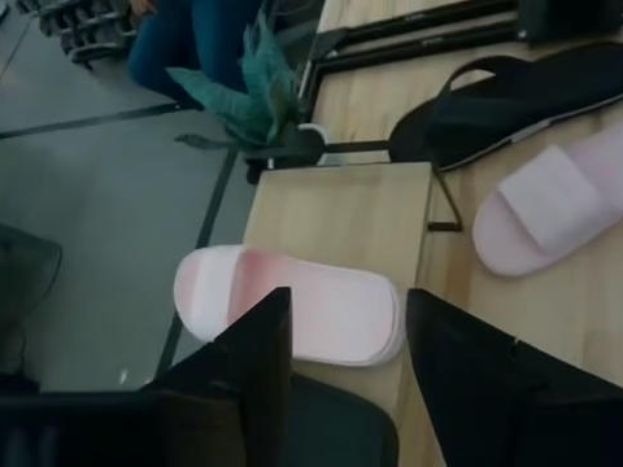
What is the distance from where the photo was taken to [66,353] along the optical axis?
6.642 feet

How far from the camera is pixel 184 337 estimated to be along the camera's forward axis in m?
1.719

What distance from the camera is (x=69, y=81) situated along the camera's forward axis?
320.9 centimetres

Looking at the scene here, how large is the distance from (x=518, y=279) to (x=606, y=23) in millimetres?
325

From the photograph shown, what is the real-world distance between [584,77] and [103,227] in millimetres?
2328

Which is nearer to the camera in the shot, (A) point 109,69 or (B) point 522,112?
(B) point 522,112

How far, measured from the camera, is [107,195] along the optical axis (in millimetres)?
2394

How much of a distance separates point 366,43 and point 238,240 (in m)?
1.207

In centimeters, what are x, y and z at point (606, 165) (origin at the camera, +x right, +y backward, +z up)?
(29.7, -41.9, 6.9)

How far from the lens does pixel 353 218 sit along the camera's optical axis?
0.406 metres

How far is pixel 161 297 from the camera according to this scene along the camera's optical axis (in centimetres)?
187.3

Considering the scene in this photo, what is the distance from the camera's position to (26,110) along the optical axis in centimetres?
336.4

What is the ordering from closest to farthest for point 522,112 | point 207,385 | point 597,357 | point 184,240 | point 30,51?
point 207,385, point 597,357, point 522,112, point 184,240, point 30,51

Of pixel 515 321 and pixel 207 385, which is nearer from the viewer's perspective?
pixel 207 385

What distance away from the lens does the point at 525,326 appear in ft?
1.410

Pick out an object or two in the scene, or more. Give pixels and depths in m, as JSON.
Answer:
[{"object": "pink slide", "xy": [342, 315], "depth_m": 0.339}]

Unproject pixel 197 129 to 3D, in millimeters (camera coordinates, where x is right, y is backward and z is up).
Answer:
(-602, -2227, 553)

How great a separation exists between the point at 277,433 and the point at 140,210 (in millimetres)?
2289
